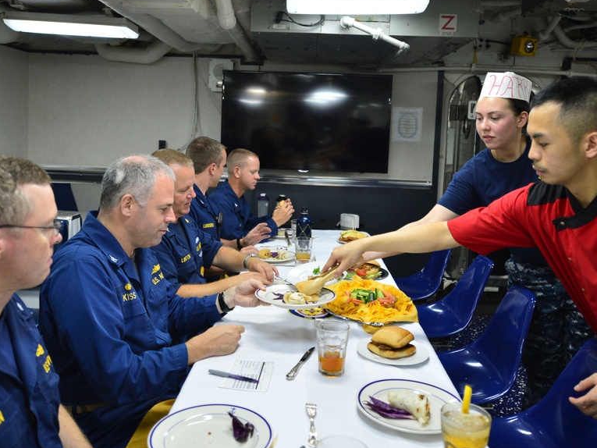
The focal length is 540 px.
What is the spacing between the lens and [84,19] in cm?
457

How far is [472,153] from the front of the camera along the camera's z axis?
6.07 metres

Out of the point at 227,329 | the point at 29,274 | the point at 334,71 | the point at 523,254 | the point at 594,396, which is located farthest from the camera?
the point at 334,71

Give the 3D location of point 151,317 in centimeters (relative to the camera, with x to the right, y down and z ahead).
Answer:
(-58, 37, 209)

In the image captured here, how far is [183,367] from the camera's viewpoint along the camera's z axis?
5.90ft

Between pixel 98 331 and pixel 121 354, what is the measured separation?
107 millimetres

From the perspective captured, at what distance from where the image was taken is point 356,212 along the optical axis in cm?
637

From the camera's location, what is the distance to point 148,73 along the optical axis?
20.7 feet

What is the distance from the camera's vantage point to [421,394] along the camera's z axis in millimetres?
1528

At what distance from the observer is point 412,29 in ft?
15.0

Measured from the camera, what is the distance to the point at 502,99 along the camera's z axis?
2843mm

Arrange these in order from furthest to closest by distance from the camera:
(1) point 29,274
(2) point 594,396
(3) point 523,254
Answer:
(3) point 523,254, (2) point 594,396, (1) point 29,274

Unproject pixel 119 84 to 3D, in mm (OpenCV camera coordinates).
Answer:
(-2132, -1662, 6346)

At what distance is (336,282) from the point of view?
2.73m

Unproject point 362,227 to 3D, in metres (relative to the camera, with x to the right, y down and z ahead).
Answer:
(0.75, 0.04, 6.31)

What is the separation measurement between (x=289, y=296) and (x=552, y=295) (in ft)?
4.48

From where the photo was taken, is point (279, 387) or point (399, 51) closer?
point (279, 387)

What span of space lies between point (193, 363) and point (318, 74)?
15.6 feet

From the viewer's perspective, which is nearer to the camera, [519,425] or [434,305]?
[519,425]

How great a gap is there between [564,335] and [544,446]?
1.03 metres

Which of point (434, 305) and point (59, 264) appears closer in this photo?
point (59, 264)

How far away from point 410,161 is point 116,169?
4.83m

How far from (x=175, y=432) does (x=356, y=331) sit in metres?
0.99
